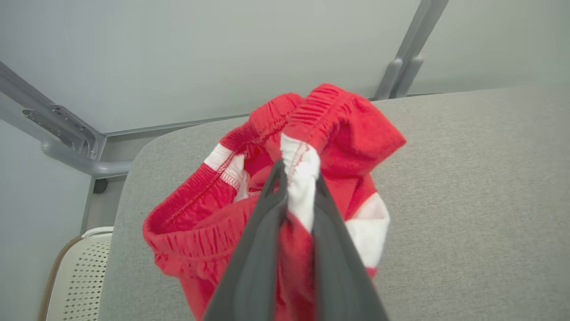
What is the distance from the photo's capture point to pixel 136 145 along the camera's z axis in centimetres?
71.7

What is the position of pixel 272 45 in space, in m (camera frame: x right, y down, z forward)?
(-0.032, -0.260, 0.522)

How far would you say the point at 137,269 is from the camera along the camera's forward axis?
0.864 feet

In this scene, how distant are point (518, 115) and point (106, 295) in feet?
2.220

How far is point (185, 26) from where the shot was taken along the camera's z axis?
0.454m

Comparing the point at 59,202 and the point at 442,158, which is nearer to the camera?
the point at 442,158

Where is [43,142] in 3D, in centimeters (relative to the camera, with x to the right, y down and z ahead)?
(-58.9, -2.5, 49.6)

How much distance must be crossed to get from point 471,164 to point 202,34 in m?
0.558

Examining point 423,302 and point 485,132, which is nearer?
point 423,302

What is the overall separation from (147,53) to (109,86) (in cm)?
16.4

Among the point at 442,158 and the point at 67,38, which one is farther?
the point at 67,38

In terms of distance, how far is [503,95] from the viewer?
0.391 meters

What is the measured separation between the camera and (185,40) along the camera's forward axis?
0.481 metres

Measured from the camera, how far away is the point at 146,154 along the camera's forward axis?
0.359 meters

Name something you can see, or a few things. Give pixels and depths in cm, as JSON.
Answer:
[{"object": "pale perforated basket", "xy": [75, 276], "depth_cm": 47.7}]

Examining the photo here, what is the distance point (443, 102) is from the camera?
0.382 metres

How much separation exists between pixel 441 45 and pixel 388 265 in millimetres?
628

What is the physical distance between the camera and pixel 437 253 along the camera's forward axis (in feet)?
0.827
